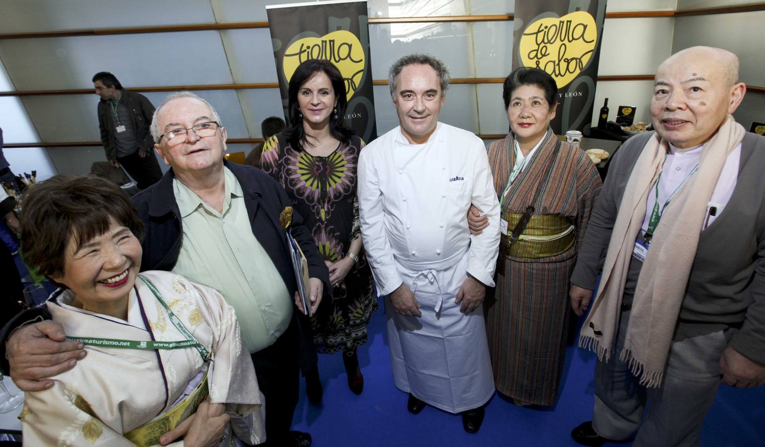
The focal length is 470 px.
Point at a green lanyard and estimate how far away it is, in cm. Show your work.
Position in the image: (150, 344)
Edges: (66, 337), (192, 335)
Span in the image = sqrt((192 - 66)^2 + (337 - 335)^2) = 126 px
Real span: about 28.2 cm
Depth = focal length * real span / span in the image = 470 * 28.2 / 126 = 105.2 cm
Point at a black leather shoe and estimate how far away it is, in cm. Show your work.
Position in the image: (590, 435)
Edges: (571, 430), (628, 442)
Span in the image = sqrt((628 - 571)^2 + (442 - 430)^2) = 58 px
Real span: about 21.5 cm
Depth = focal length * real span / span in the image = 470 * 21.5 / 58 = 174.2 cm
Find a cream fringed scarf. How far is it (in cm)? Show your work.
Position in the image: (657, 262)
Edges: (620, 358), (728, 115)
Span in the image = sqrt((728 - 620)^2 + (358 - 115)^2) = 266 px
Real span: about 76.3 cm
Depth = focal length * real span / span in the image = 470 * 76.3 / 266 = 134.8 cm
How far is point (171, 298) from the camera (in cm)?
113.0
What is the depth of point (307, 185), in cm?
172.4
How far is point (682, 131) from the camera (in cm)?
121.6
